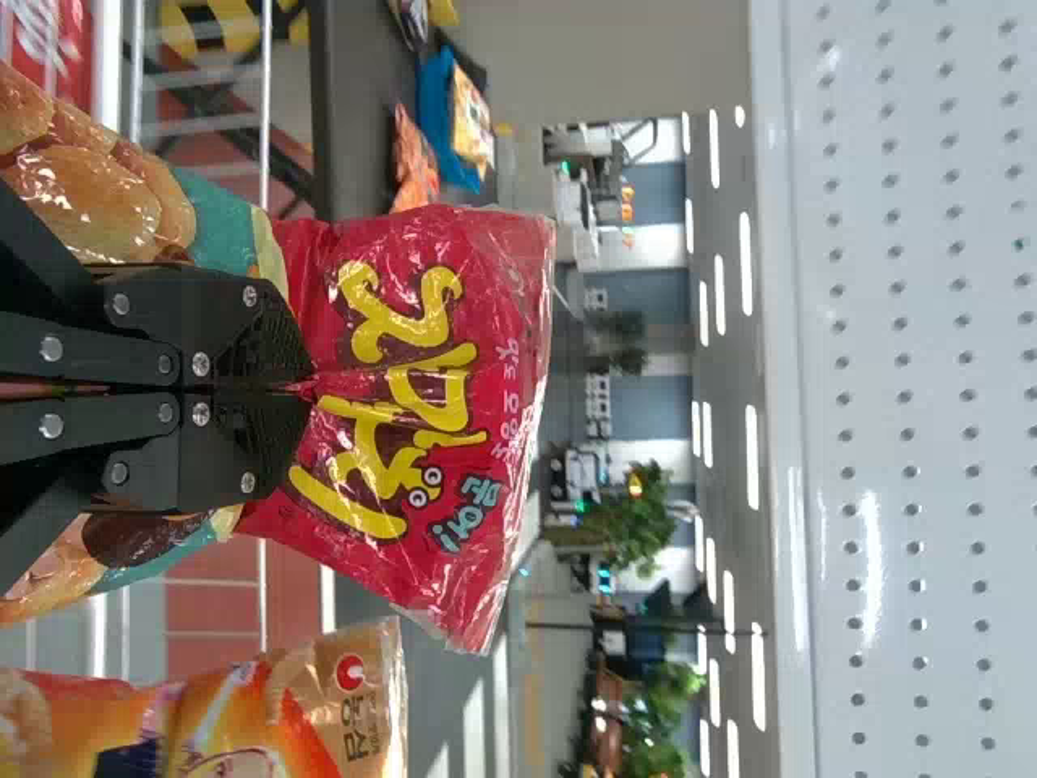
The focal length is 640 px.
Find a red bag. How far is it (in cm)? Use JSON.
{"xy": [423, 307], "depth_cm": 21.1}
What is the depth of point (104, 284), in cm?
11.2
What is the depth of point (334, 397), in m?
0.204
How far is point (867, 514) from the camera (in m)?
0.272
